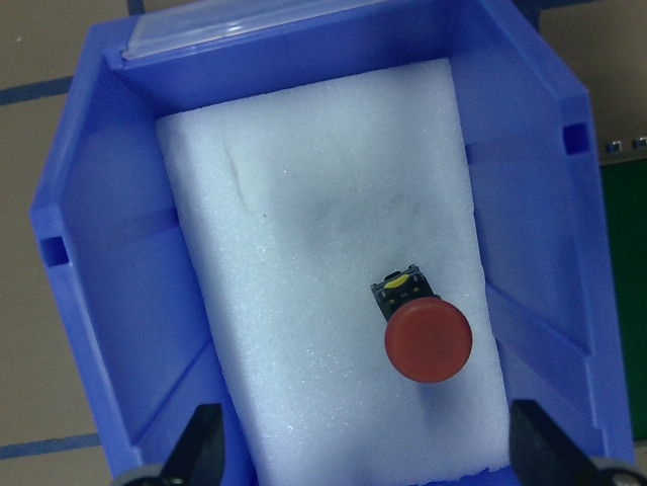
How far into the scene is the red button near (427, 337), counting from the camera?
roughly 20.2 cm

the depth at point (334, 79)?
roughly 26.2 cm

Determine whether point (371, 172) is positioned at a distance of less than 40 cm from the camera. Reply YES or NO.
YES

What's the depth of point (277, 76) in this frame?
roughly 25.1 cm

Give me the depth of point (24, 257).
roughly 31.2 cm

